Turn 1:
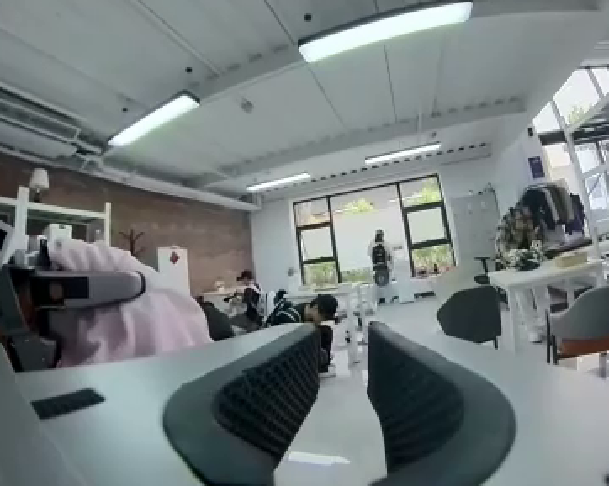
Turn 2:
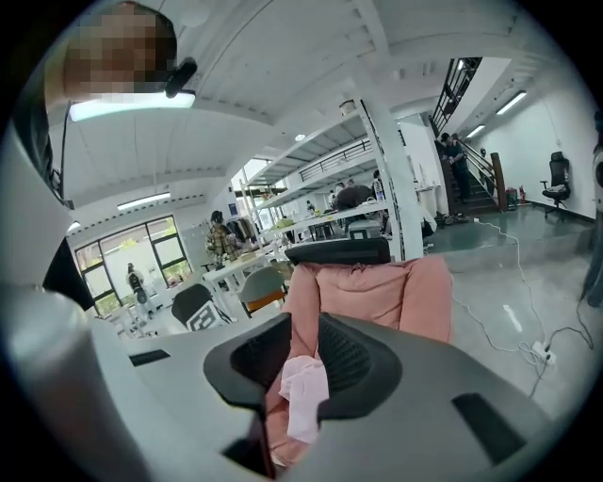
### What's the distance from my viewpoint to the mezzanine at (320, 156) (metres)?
approximately 1.88 m

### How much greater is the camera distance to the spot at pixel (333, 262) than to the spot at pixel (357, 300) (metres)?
approximately 0.13 m

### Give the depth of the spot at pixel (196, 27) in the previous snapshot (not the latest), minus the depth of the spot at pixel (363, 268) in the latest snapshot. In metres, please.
1.17 m

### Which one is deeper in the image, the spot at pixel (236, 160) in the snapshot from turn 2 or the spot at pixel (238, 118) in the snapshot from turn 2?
the spot at pixel (236, 160) in the snapshot from turn 2

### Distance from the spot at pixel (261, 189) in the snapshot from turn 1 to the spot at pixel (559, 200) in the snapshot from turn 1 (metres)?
approximately 5.90 m

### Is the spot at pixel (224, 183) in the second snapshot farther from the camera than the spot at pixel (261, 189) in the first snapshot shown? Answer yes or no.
no

